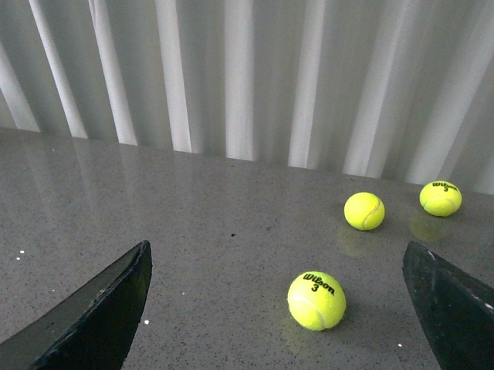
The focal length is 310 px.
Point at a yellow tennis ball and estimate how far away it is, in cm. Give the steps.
Position in the image: (440, 196)
Opposite edges: (432, 182), (448, 214)
Apparent size = √((448 - 432)² + (214 - 182)²) = 36 px
True size ≈ 6.9 cm
Distance from the camera = focal length × true size / apparent size = 310 × 6.9 / 36 = 59.4 cm
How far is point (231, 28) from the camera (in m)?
0.61
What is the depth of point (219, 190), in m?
0.65
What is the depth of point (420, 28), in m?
0.54
